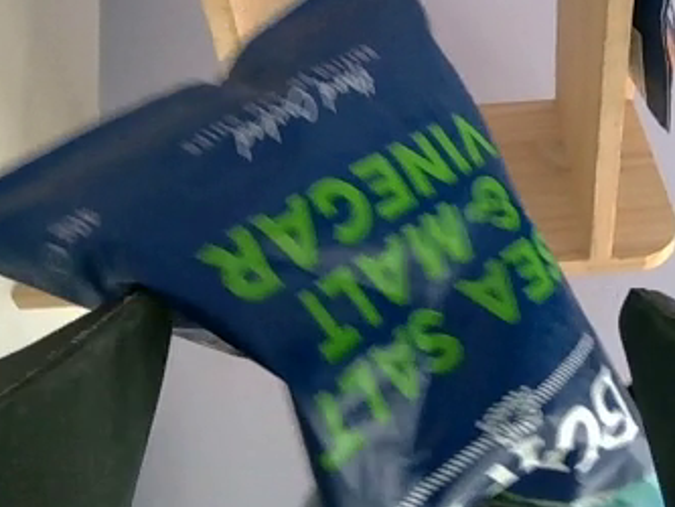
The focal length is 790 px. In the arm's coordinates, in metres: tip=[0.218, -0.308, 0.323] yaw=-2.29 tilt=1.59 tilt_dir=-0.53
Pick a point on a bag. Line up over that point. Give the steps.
Bag: at (319, 207)
Going straight down, the gripper lands at: (307, 322)
Gap right in the picture ≈ -0.012 m
Gap up in the picture ≈ 0.020 m
Picture right, in the arm's axes = (cos(yaw), sin(yaw)) = (cos(-2.29), sin(-2.29)) = (-0.659, -0.752)
Picture up, in the arm's axes = (-sin(yaw), cos(yaw)) = (0.752, -0.659)
Move = gap right × picture right + gap up × picture up = -0.012 × (-0.659, -0.752) + 0.020 × (0.752, -0.659) = (0.023, -0.004) m
New position = tip + move = (0.218, -0.308) + (0.023, -0.004) = (0.241, -0.312) m
Distance to move = √(0.023² + (-0.004)²) = 0.023 m
Lined up before moving (within 0.02 m)? 0.023 ≥ 0.02, so no
